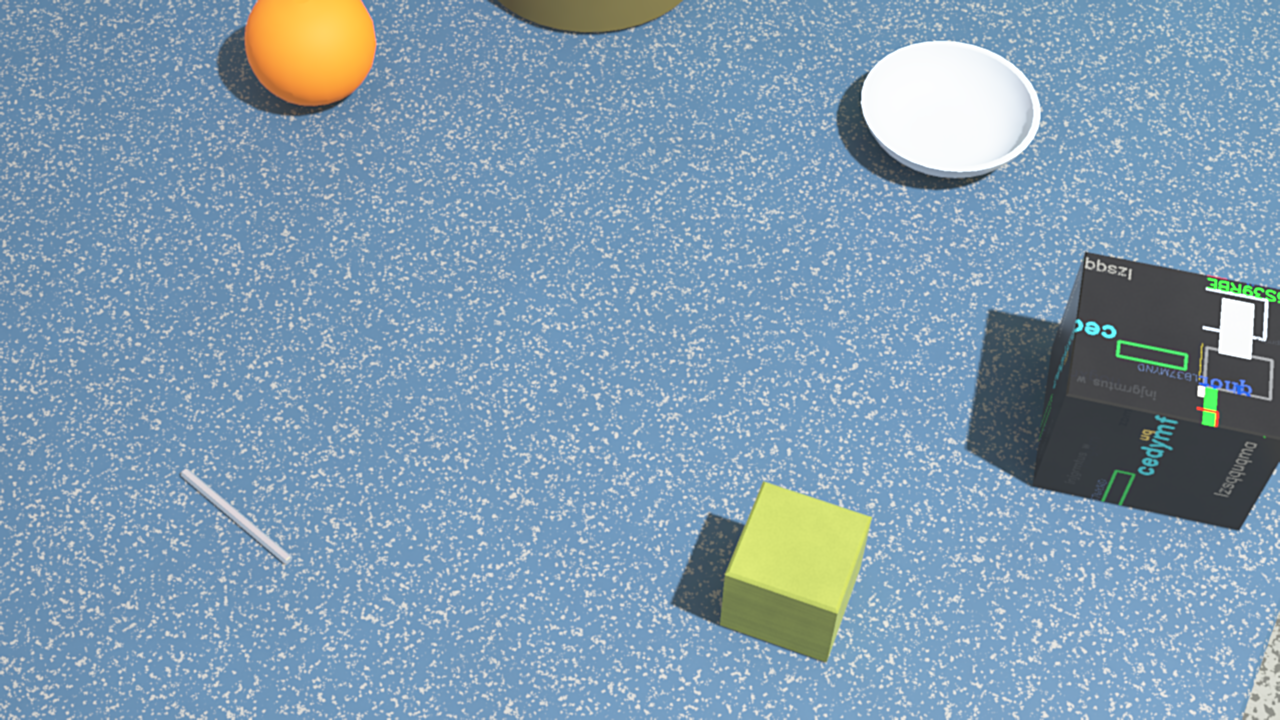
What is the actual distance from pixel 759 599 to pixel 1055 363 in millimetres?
185

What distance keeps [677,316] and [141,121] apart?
29.7cm

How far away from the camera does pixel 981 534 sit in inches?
29.10

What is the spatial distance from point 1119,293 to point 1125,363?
0.036 meters

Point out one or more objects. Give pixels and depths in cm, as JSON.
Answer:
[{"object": "box", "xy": [1163, 392], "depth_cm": 69.5}]

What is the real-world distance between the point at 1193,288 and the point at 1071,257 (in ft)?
0.351

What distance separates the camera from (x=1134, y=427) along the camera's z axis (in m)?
0.700

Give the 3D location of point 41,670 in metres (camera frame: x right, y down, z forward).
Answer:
(-0.243, 0.126, 0.700)

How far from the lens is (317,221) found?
837 mm

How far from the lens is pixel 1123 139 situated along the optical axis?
2.861 feet

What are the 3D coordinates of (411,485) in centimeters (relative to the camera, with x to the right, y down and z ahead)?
(-10.0, 5.5, 75.1)

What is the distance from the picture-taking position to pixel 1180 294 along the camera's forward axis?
2.374 ft

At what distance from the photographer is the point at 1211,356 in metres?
0.705

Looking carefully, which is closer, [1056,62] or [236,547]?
[236,547]

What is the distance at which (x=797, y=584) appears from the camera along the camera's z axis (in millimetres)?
673

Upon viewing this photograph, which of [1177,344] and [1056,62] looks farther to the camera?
[1056,62]

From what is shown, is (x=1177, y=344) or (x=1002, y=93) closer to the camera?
(x=1177, y=344)

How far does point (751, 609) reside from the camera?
0.691m
